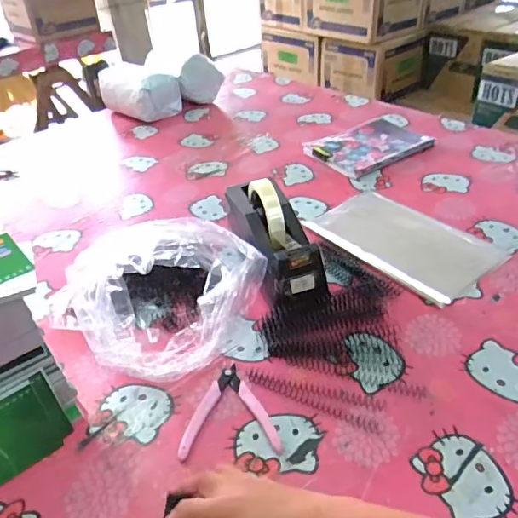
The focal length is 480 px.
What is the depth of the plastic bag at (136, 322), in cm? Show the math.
Edges: (200, 220), (109, 368)
Real span parallel to the image plane: about 20.8 cm
Span in the image = sqrt((200 - 109)^2 + (368 - 220)^2) = 174 px
Distance = focal length * real span / span in the image = 480 * 20.8 / 174 = 57.4 cm
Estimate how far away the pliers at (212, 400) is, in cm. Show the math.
Edges: (178, 447), (282, 447)
Real span parallel to the image plane: about 11.1 cm
Span in the image = 282 - 178 = 104 px
Distance = focal length * real span / span in the image = 480 * 11.1 / 104 = 51.2 cm
